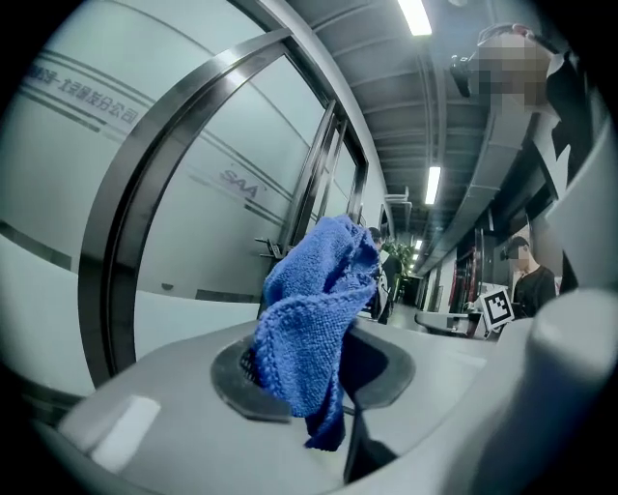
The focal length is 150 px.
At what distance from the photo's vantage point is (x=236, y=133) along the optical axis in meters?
0.53

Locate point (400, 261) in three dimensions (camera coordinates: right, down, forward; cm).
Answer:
(88.5, 15.2, 126.9)

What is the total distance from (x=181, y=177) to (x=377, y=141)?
116.78 inches

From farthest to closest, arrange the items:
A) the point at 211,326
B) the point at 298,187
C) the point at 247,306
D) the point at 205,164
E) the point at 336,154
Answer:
1. the point at 336,154
2. the point at 298,187
3. the point at 247,306
4. the point at 211,326
5. the point at 205,164

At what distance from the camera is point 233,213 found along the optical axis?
602 mm

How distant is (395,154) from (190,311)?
3.49 metres

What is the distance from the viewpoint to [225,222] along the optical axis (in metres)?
0.58

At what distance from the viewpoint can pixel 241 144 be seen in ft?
1.86

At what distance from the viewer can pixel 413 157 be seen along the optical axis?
2.17 metres

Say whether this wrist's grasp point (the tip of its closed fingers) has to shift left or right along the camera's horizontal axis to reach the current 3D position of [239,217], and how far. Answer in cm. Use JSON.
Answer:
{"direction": "left", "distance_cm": 32.8}

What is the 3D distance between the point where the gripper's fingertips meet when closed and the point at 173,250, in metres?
0.60

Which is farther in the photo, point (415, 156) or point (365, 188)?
point (415, 156)

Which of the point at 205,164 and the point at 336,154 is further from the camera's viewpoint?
the point at 336,154

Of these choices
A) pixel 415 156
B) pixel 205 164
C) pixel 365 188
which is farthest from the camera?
pixel 415 156

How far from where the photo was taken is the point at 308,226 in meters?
1.04

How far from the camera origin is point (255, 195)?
67.9 centimetres

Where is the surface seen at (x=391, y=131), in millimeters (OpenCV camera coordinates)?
(1393, -1920, 1880)

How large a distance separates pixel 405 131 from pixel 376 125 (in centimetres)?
49.5

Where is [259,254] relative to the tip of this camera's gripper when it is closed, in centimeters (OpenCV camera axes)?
(-27.0, -0.6, 63.5)

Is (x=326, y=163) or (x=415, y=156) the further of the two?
(x=415, y=156)

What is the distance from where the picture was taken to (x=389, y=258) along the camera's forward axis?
120.1 centimetres

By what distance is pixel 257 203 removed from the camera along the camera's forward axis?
69.5 cm

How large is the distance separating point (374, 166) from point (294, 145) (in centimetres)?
197.0

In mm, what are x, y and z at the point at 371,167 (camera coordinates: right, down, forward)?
(984, -1233, 2029)

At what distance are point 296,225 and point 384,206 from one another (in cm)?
280.4

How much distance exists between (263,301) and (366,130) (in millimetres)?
2591

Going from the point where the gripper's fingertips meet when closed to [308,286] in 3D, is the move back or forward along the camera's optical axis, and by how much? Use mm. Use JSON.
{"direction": "back", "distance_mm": 25}
